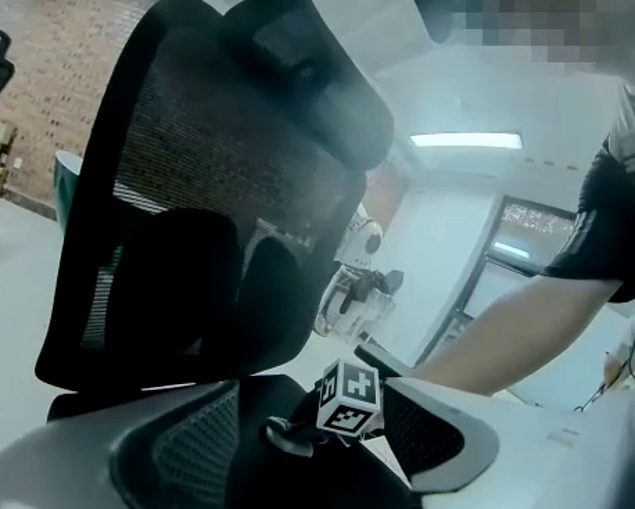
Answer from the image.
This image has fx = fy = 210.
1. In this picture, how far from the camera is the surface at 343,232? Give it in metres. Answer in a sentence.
From the lens, the surface at 343,232 is about 0.49m away.
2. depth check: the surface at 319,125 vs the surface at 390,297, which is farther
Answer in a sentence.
For the surface at 319,125 versus the surface at 390,297, the deeper object is the surface at 390,297.
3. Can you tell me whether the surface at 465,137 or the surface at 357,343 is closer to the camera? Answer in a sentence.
Of the surface at 465,137 and the surface at 357,343, the shallower in depth is the surface at 465,137.
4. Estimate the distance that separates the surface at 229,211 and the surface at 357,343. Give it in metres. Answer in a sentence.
The distance from the surface at 229,211 to the surface at 357,343 is 2.65m.
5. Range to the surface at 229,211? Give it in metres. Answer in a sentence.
Seen from the camera, the surface at 229,211 lies at a depth of 0.29m.
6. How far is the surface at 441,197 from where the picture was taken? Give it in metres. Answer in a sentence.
The estimated depth of the surface at 441,197 from the camera is 2.71m.
